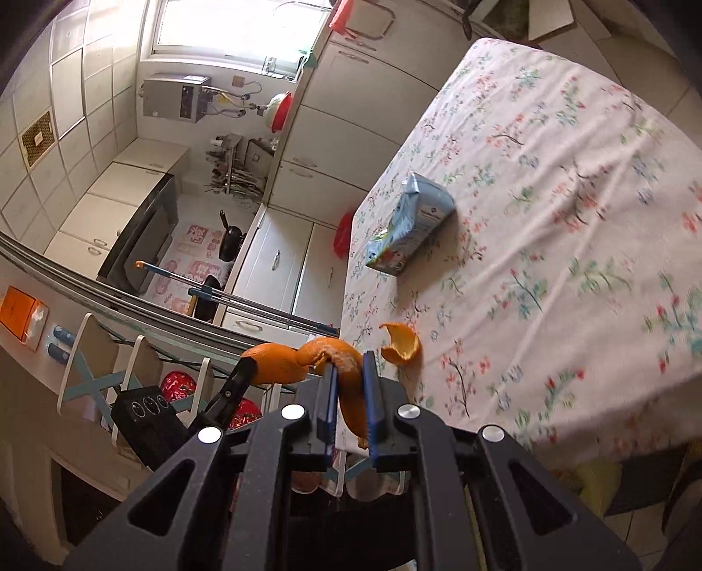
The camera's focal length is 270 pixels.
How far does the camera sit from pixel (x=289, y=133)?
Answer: Estimated at 122 cm.
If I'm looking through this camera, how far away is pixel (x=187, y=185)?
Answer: 194 cm from the camera.
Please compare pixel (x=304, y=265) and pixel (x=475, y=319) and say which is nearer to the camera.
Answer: That would be pixel (x=475, y=319).
